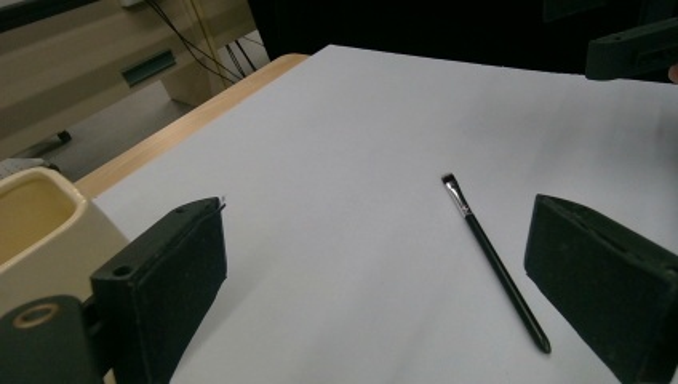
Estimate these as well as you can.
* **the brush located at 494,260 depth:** 224 mm
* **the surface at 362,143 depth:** 353 mm
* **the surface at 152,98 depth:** 2032 mm
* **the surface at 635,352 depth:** 65 mm
